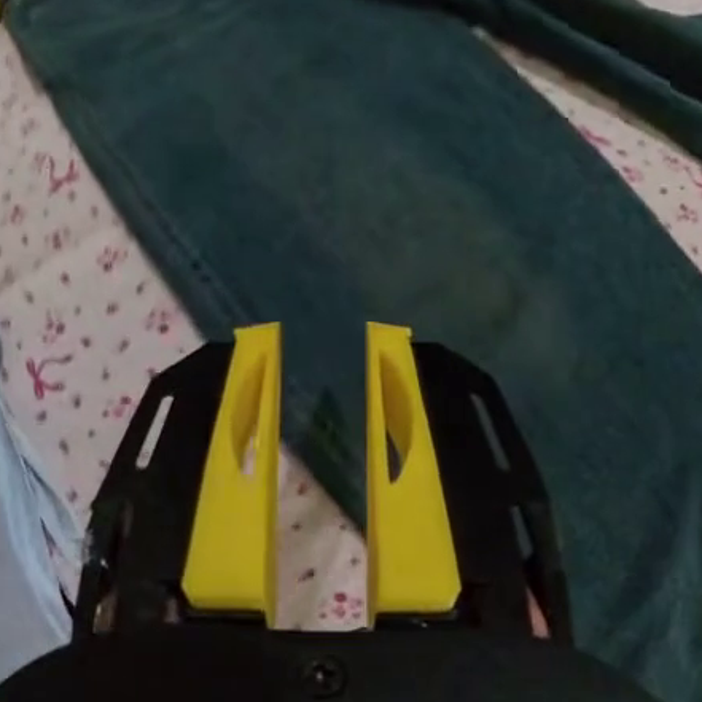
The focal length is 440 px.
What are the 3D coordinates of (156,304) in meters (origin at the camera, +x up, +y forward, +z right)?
(0.031, 0.283, -0.132)

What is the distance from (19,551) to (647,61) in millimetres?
671

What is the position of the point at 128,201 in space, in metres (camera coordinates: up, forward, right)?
(0.113, 0.300, -0.169)

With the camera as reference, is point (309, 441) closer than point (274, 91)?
Yes

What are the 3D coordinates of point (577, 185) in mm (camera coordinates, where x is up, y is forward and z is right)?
(124, 304, 175)

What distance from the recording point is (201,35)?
341mm

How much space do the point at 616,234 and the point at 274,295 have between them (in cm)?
25.5

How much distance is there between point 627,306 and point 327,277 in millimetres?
213

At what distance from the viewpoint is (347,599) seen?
0.241m

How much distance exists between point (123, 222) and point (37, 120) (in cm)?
18.4

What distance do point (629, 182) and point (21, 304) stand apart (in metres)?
0.498

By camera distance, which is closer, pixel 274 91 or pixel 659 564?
pixel 659 564

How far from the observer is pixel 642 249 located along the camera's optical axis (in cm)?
29.3

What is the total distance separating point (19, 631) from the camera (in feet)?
0.696

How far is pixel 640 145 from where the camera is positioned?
1.065ft

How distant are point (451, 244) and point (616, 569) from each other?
9.54 inches

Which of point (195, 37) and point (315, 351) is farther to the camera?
point (195, 37)

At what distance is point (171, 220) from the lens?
29.5 centimetres

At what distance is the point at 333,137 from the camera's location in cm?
31.1

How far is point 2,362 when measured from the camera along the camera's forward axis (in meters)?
0.272

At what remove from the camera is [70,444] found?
260mm
